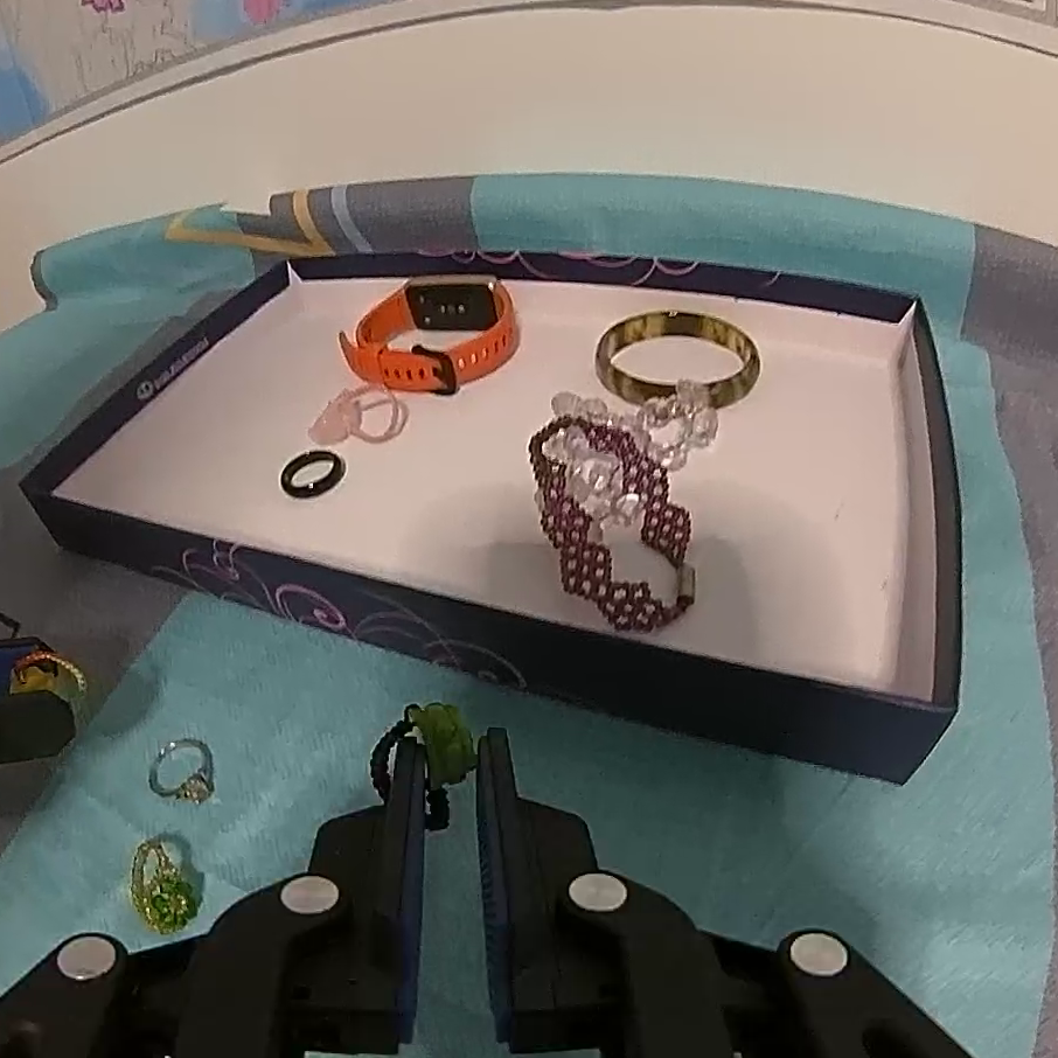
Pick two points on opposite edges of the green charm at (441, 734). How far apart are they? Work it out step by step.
Real span: about 1.4 cm
Opposite edges: (430, 704), (460, 780)
Span in the image = sqrt((460 - 430)^2 + (780 - 704)^2) = 82 px
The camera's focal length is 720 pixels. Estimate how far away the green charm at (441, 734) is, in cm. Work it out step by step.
Distance from the camera = focal length * real span / span in the image = 720 * 1.4 / 82 = 12.3 cm
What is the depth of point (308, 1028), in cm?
6.6
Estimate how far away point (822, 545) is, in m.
0.183
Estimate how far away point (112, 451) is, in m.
0.270
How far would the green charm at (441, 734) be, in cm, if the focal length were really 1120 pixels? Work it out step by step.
Distance from the camera = focal length * real span / span in the image = 1120 * 1.4 / 82 = 19.1 cm
